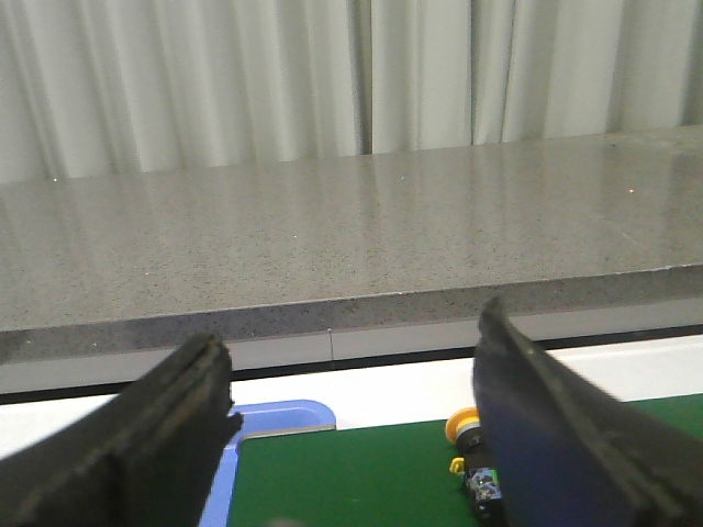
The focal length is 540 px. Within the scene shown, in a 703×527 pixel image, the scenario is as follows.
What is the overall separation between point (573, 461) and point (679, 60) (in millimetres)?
1321

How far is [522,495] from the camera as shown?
0.096 meters

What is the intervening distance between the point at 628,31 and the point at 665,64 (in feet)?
0.370

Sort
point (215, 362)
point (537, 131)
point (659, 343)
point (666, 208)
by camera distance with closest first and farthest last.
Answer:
point (215, 362), point (659, 343), point (666, 208), point (537, 131)

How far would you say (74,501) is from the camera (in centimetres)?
6.6

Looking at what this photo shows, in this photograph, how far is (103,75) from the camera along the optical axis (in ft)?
3.584

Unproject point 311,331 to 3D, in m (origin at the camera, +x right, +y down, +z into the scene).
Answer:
(-0.046, 0.103, 0.605)

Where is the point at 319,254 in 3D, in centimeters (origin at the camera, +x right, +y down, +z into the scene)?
(-4.4, 2.0, 70.6)

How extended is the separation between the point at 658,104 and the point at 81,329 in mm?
1208

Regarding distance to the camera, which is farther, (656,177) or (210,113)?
(210,113)

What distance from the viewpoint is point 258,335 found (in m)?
0.603

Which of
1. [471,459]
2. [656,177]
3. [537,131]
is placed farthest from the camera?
[537,131]

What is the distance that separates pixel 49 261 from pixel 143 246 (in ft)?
0.397

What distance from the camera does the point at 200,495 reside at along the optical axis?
10.0cm

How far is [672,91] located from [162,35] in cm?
107.8

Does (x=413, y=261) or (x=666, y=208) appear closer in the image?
(x=413, y=261)

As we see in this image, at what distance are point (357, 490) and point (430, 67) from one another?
0.909 metres

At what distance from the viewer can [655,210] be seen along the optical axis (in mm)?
758

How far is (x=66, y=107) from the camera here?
1087 millimetres

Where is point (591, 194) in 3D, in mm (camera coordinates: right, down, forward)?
(369, -68, 838)

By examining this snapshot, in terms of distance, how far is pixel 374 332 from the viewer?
611 mm

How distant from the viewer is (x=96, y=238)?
32.37 inches

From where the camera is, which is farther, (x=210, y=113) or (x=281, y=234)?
(x=210, y=113)
